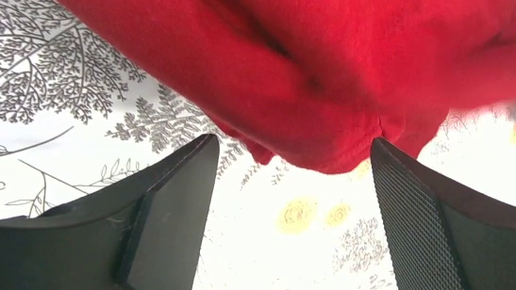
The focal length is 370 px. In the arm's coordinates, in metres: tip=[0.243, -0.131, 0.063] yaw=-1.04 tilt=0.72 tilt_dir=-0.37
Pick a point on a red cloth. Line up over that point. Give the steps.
Red cloth: pixel (330, 8)
Going straight down, the gripper lands at: (290, 143)
Gap right in the picture ≈ 0.013 m
Gap up in the picture ≈ 0.054 m
Picture right, in the arm's axes = (cos(yaw), sin(yaw)) = (cos(-1.04), sin(-1.04)) = (0.506, -0.862)
Picture up, in the arm's axes = (-sin(yaw), cos(yaw)) = (0.862, 0.506)
Move = gap right × picture right + gap up × picture up = 0.013 × (0.506, -0.862) + 0.054 × (0.862, 0.506) = (0.053, 0.016) m
New position = tip + move = (0.243, -0.131) + (0.053, 0.016) = (0.296, -0.115) m
Distance to move = √(0.053² + 0.016²) = 0.055 m
Lined up already (within 0.02 m)? 0.055 ≥ 0.02, so no
